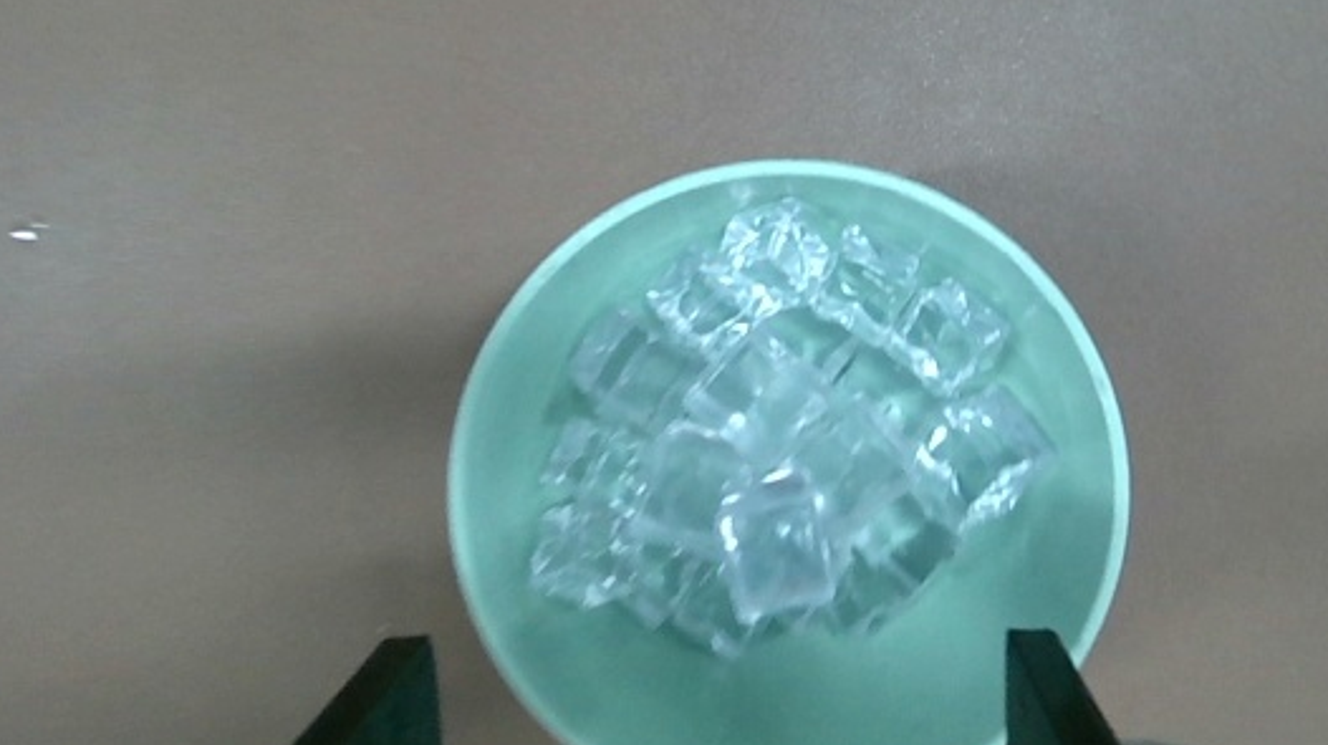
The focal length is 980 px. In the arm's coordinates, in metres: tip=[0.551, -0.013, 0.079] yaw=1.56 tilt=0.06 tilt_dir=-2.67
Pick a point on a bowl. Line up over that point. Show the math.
Bowl: pixel (821, 728)
Going straight down, the gripper lands at: (741, 550)
Offset right in the picture ~ 0.017 m
Offset up in the picture ~ -0.038 m
Picture right, in the arm's axes = (cos(yaw), sin(yaw)) = (cos(1.56), sin(1.56)) = (0.011, 1.000)
Picture up, in the arm's axes = (-sin(yaw), cos(yaw)) = (-1.000, 0.011)
Move = offset right * picture right + offset up * picture up = 0.017 * (0.011, 1.000) + (-0.038) * (-1.000, 0.011) = (0.038, 0.017) m
Goal = tip + move = (0.551, -0.013) + (0.038, 0.017) = (0.589, 0.004) m
Length of the move = sqrt(0.038**2 + 0.017**2) = 0.042 m
Already lined up (within 0.02 m)? 0.042 >= 0.02, so no
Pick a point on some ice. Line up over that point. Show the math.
Ice: pixel (950, 337)
Going straight down, the gripper lands at: (741, 550)
Offset right in the picture ~ 0.046 m
Offset up in the picture ~ 0.048 m
Picture right, in the arm's axes = (cos(yaw), sin(yaw)) = (cos(1.56), sin(1.56)) = (0.011, 1.000)
Picture up, in the arm's axes = (-sin(yaw), cos(yaw)) = (-1.000, 0.011)
Move = offset right * picture right + offset up * picture up = 0.046 * (0.011, 1.000) + 0.048 * (-1.000, 0.011) = (-0.047, 0.047) m
Goal = tip + move = (0.551, -0.013) + (-0.047, 0.047) = (0.504, 0.034) m
Length of the move = sqrt((-0.047)**2 + 0.047**2) = 0.066 m
Already lined up (within 0.02 m)? 0.066 >= 0.02, so no
